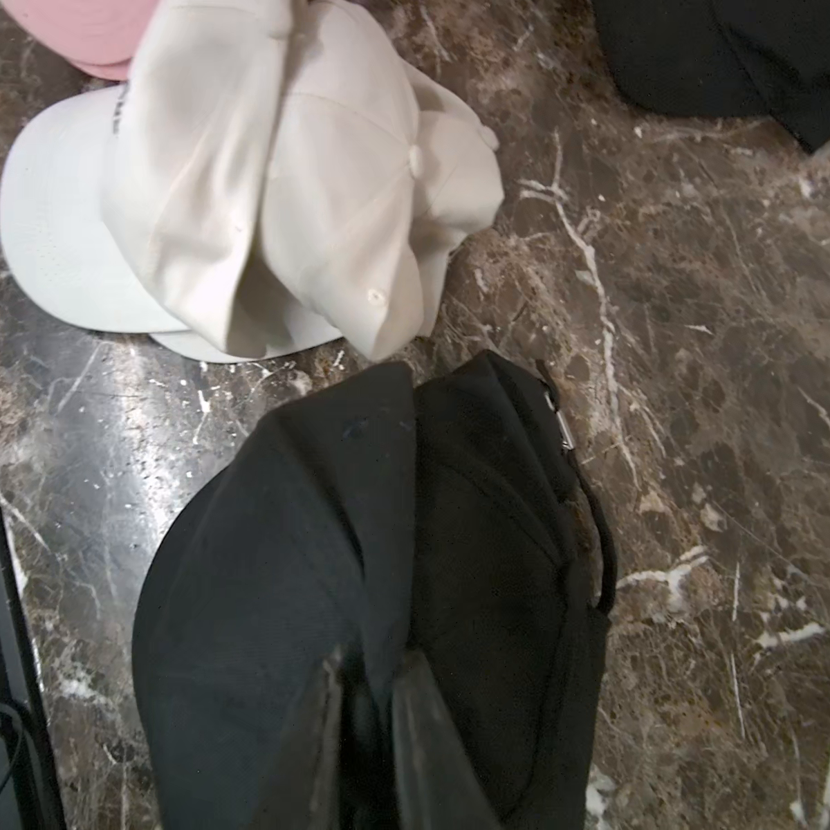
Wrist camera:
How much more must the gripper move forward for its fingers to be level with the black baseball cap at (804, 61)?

29.1 cm more.

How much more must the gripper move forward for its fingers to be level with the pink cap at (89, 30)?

30.0 cm more.

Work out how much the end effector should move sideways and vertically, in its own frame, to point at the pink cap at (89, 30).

The sideways and vertical offset from the gripper's axis to the pink cap at (89, 30) is 17.9 cm to the left and 15.9 cm up.

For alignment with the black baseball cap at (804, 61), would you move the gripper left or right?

I'd say right.

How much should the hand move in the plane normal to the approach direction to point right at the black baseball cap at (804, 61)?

Move the gripper 27.2 cm to the right and 14.2 cm up.

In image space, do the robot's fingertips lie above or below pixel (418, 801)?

In the image, the robot's fingertips are above pixel (418, 801).

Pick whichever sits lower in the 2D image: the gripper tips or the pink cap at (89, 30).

The gripper tips are lower in the 2D image.

